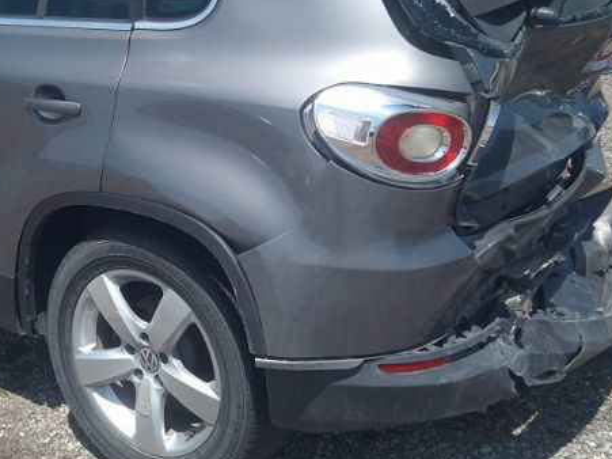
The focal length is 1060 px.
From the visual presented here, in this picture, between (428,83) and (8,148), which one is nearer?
(428,83)

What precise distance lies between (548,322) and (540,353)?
11cm

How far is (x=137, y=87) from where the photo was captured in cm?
275

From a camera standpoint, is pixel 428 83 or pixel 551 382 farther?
pixel 551 382

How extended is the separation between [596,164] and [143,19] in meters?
1.61

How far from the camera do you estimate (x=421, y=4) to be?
8.55ft

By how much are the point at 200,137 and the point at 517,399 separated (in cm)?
165

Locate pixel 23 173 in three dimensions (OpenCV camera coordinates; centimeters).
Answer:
(-81, -16, 299)

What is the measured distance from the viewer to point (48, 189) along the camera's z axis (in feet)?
9.64

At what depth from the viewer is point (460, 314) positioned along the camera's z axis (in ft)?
9.28

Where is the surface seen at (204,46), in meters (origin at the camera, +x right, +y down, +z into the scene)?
(-0.26, -0.47, 2.68)

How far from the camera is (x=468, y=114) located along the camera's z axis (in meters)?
2.59

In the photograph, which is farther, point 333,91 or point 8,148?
point 8,148

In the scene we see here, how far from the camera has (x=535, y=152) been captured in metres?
3.01

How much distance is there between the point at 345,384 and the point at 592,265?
3.66ft

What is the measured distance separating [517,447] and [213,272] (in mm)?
1251

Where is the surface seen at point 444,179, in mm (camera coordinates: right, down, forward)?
(325, -120, 2600)

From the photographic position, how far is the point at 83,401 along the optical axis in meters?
3.21

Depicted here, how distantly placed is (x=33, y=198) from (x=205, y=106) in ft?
2.20

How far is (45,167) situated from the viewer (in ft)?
9.61

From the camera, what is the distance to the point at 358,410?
2769 mm
